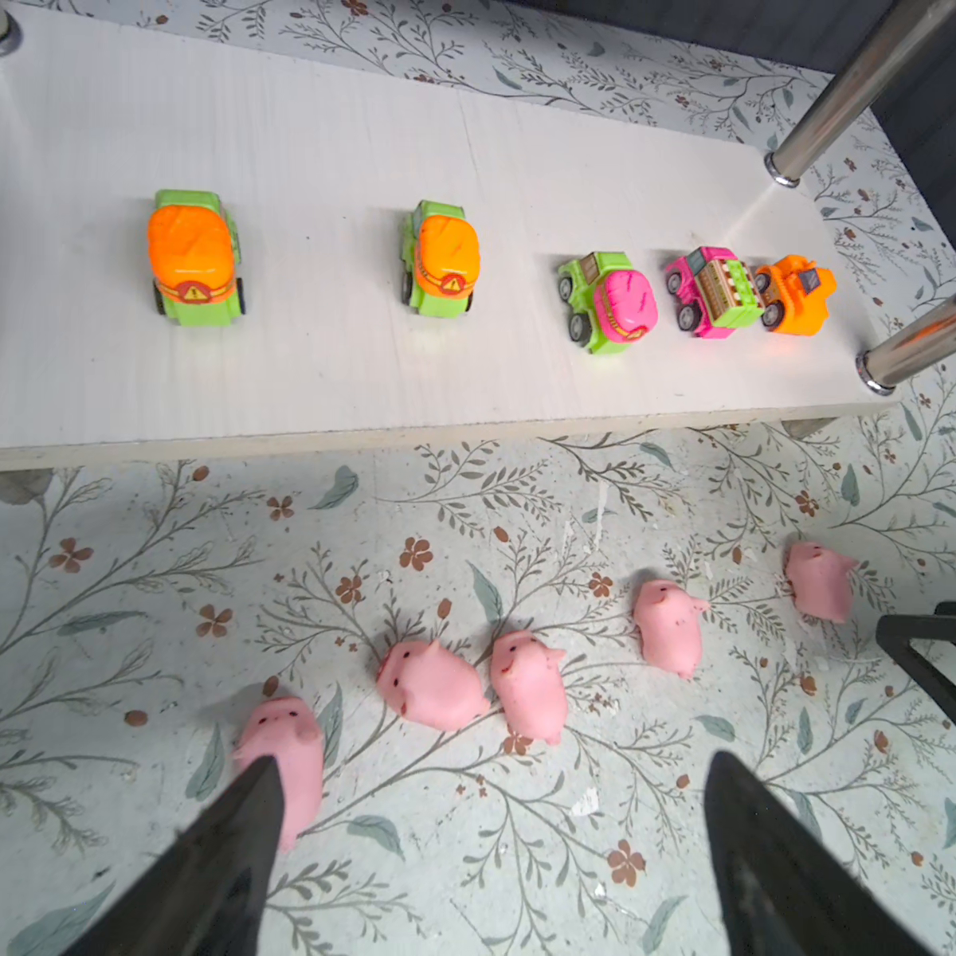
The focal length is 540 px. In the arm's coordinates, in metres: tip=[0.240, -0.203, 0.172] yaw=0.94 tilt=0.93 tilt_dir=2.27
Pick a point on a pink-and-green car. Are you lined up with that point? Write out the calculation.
Pink-and-green car: at (606, 293)
Where the gripper would land, going straight down: (373, 763)
Offset right in the image ~ 0.077 m
Offset up in the image ~ 0.180 m
Image right, in the arm's axes = (cos(yaw), sin(yaw)) = (cos(0.94), sin(0.94)) = (0.590, 0.808)
Image up, in the arm's axes = (-sin(yaw), cos(yaw)) = (-0.808, 0.590)
Move = offset right * image right + offset up * image up = 0.077 * (0.590, 0.808) + 0.180 * (-0.808, 0.590) = (-0.100, 0.168) m
Goal = tip + move = (0.240, -0.203) + (-0.100, 0.168) = (0.140, -0.035) m
Length of the move = sqrt((-0.100)**2 + 0.168**2) = 0.196 m
Lined up (within 0.02 m)? 0.196 >= 0.02, so no
